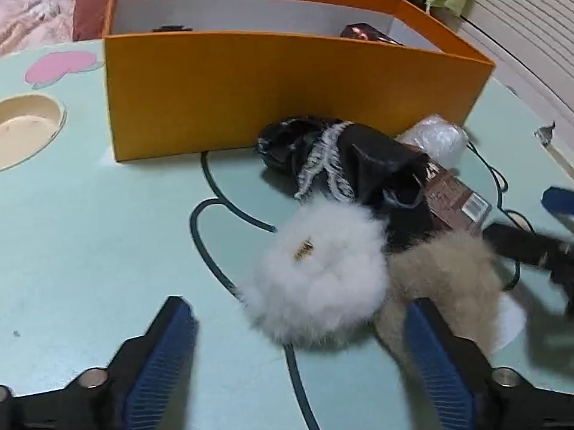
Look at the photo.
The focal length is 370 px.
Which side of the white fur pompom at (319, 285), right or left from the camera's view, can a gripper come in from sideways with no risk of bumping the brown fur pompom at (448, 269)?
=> Left
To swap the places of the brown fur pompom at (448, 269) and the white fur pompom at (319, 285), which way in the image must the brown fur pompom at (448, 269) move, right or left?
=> Left
